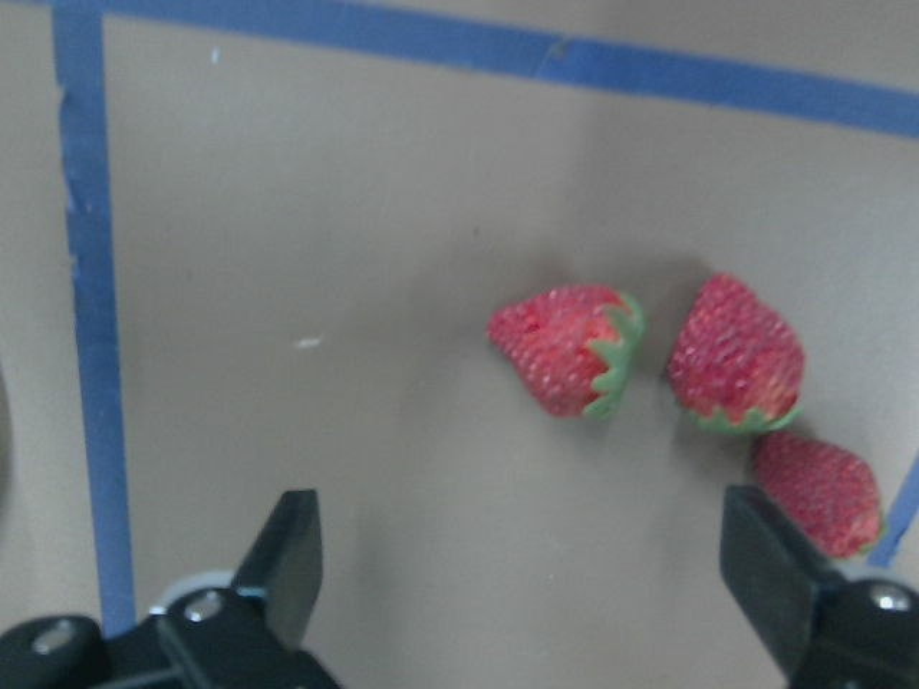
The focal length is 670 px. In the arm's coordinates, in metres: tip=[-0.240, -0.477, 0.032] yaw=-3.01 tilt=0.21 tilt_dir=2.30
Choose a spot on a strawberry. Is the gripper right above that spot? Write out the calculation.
Strawberry: pixel (569, 338)
Where the gripper would land: (501, 440)
Offset right in the picture ~ 0.012 m
Offset up in the picture ~ 0.040 m
Picture right, in the arm's axes = (cos(yaw), sin(yaw)) = (cos(-3.01), sin(-3.01)) = (-0.991, -0.131)
Picture up, in the arm's axes = (-sin(yaw), cos(yaw)) = (0.131, -0.991)
Move = offset right * picture right + offset up * picture up = 0.012 * (-0.991, -0.131) + 0.040 * (0.131, -0.991) = (-0.007, -0.041) m
Target = tip + move = (-0.240, -0.477) + (-0.007, -0.041) = (-0.247, -0.518) m
Length of the move = sqrt((-0.007)**2 + (-0.041)**2) = 0.042 m
Lined up (within 0.02 m)? 0.042 >= 0.02, so no
